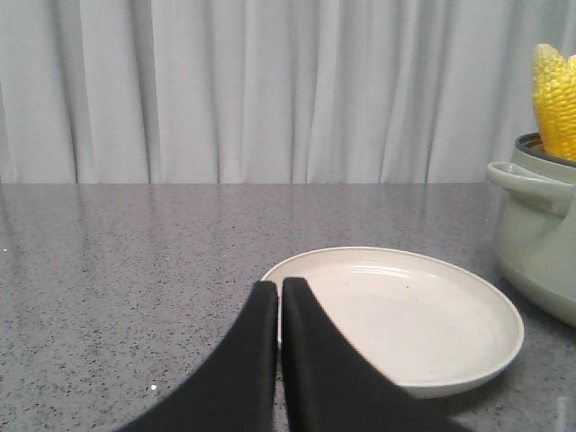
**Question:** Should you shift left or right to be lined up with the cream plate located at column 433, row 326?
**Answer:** Right

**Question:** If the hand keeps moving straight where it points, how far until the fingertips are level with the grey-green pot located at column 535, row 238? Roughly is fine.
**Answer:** 8 inches

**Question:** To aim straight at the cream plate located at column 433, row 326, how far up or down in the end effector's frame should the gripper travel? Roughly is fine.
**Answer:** 6 inches down

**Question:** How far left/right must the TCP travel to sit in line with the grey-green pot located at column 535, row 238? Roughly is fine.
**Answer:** 8 inches right

